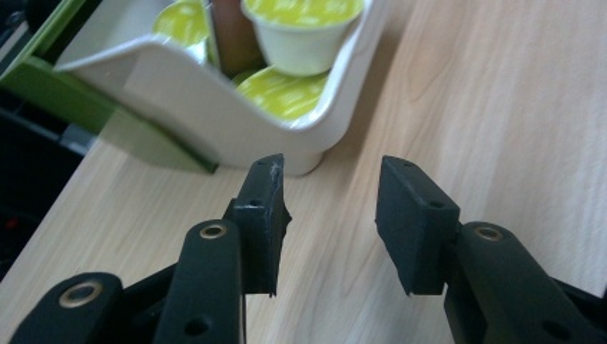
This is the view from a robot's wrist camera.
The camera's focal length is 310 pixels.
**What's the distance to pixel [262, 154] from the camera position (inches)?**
About 6.7 inches.

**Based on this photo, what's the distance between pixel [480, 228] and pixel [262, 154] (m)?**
That's roughly 0.120 metres.

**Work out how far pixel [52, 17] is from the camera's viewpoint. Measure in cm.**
The camera is 17.0 centimetres from pixel [52, 17].

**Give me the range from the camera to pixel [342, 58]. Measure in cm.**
Looks like 13.0 centimetres.

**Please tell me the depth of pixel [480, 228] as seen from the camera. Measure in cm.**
7.2 centimetres or so.

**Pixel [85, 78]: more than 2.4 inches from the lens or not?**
yes

